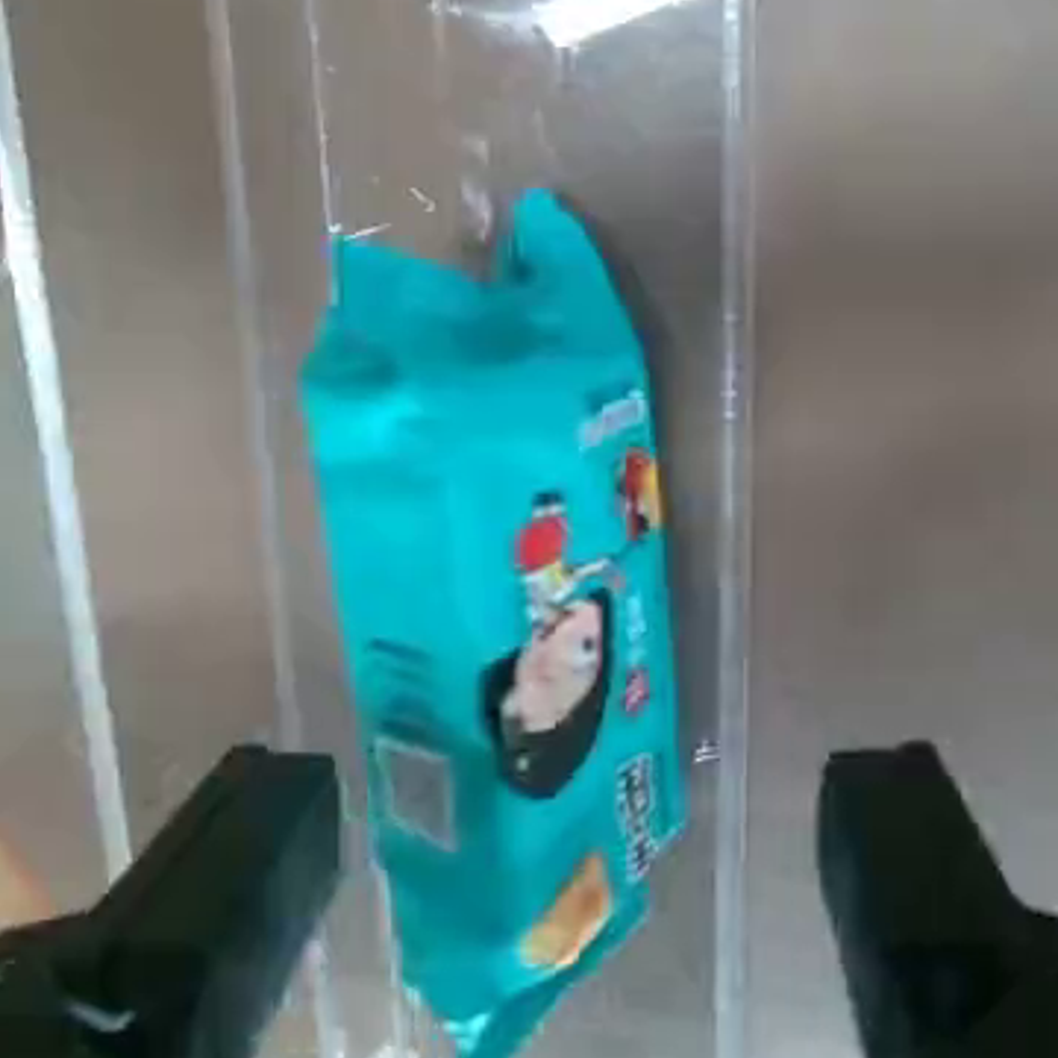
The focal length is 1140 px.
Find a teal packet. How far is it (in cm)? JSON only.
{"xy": [483, 436], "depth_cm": 15.2}
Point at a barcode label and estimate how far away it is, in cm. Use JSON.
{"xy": [418, 780], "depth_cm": 16.3}
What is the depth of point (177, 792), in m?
0.23
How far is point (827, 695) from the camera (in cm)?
20.6
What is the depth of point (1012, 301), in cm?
18.3
